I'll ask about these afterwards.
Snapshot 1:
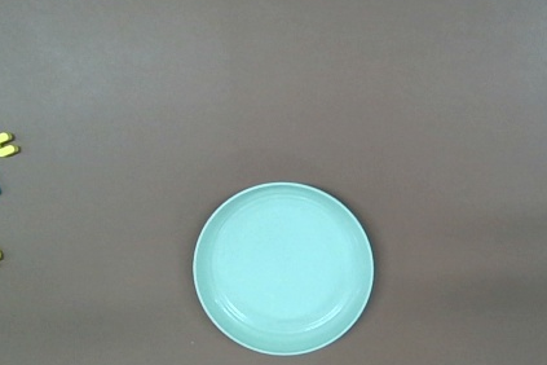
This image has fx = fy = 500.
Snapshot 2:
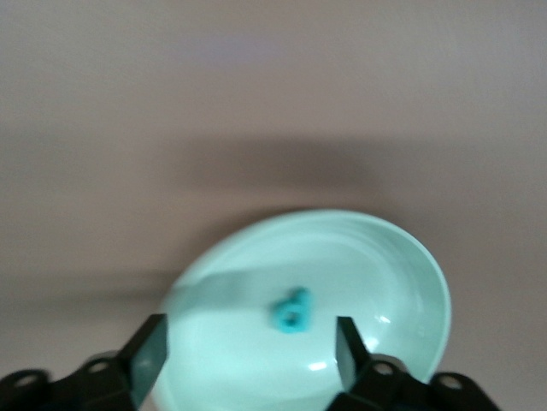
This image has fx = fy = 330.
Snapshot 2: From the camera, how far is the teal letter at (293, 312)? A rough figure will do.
0.22 m
